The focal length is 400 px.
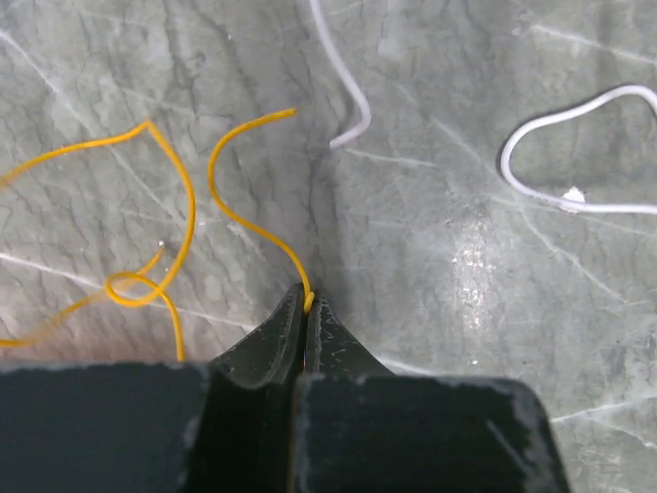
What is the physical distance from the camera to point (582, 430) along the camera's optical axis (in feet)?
0.53

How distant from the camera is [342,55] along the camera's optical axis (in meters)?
0.13

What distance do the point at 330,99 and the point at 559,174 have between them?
0.08 m

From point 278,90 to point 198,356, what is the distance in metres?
0.11

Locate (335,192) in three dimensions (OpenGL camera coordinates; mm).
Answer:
(3, 20, -142)

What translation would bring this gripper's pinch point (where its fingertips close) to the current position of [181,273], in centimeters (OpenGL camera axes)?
(-5.0, 0.8, -0.5)

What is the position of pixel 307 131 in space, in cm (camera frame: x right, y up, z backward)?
(-0.7, 4.0, -13.8)

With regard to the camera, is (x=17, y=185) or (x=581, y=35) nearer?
(x=581, y=35)

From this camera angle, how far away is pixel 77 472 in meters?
0.03

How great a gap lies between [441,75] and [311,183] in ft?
0.18

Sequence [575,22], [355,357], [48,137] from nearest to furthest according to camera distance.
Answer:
[355,357] → [575,22] → [48,137]

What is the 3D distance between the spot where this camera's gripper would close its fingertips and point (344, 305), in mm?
14

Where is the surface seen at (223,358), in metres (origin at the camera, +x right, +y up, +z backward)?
(-0.022, -0.023, -0.083)

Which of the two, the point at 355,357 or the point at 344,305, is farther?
the point at 344,305

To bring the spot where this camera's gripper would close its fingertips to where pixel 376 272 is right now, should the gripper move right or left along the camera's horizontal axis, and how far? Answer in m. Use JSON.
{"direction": "right", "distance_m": 0.024}

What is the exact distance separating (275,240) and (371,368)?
3.13 inches

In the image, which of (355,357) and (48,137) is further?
(48,137)

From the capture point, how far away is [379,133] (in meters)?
0.14

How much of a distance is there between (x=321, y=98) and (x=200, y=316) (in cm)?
9.5

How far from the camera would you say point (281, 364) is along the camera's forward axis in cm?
8.0

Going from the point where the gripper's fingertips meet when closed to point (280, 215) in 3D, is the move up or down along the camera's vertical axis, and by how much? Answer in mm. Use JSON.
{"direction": "up", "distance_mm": 30}

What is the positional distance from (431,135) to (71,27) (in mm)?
127

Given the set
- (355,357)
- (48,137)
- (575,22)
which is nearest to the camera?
(355,357)

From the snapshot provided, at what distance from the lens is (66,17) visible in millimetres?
133

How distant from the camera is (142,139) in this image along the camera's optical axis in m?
0.14

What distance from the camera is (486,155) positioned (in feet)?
0.45

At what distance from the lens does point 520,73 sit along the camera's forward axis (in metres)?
0.13
